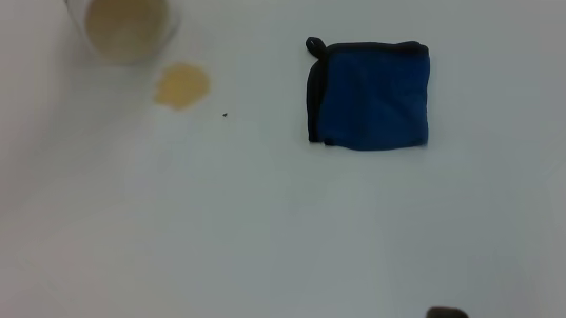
Compute the norm of the vector from the rag located at (371, 94) to the cup located at (121, 19). [metres] Reply in plain English. -> 0.251 m or so.
Width of the stain please. [metres] Reply in plain English. -> roughly 0.050 m
Estimate how far from the lens the rag is. [metres] Reply in plain English. -> 0.578 m or so.
